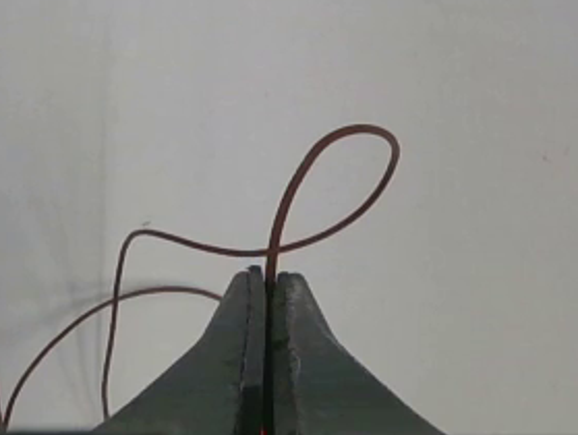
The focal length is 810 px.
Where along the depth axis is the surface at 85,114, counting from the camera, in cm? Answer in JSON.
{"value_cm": 30.7}

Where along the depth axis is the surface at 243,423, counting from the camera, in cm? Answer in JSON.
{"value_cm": 8.2}

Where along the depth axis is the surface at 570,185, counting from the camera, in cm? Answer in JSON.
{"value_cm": 38.3}

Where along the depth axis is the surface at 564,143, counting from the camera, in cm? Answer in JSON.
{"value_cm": 38.3}

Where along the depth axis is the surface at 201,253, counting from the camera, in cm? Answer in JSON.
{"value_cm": 32.1}

